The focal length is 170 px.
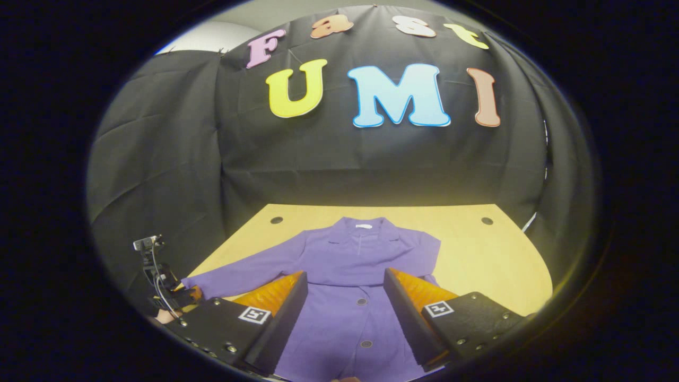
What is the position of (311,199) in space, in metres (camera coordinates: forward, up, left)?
(0.785, -0.020, 0.132)

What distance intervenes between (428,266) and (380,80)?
692 mm

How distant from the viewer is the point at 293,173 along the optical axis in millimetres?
751

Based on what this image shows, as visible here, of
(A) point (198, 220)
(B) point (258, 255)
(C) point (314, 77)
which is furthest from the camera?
(A) point (198, 220)

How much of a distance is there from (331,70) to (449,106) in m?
0.481

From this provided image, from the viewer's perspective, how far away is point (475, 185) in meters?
0.562

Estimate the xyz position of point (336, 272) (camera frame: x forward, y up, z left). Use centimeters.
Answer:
(34.7, -19.7, 0.8)

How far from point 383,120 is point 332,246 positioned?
51.4cm

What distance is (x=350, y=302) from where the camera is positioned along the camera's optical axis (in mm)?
280

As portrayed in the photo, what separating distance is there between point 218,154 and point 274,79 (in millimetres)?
592

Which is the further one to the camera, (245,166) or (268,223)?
(245,166)

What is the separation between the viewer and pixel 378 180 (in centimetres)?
66.5

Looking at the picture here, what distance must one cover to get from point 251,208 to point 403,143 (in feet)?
2.951

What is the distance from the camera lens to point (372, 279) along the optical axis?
1.060 feet

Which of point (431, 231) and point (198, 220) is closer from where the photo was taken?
point (431, 231)

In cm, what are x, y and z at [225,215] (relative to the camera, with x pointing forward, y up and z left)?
(97.9, -15.9, 79.1)

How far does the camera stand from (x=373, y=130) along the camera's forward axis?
584 mm

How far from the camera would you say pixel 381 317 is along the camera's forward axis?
23.6cm

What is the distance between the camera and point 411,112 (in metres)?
0.512

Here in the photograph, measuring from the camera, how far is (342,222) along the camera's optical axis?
566 mm

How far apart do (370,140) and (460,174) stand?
397 millimetres

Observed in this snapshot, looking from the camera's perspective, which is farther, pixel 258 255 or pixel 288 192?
pixel 288 192

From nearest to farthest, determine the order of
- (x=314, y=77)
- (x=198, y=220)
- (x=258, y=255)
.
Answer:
1. (x=258, y=255)
2. (x=314, y=77)
3. (x=198, y=220)
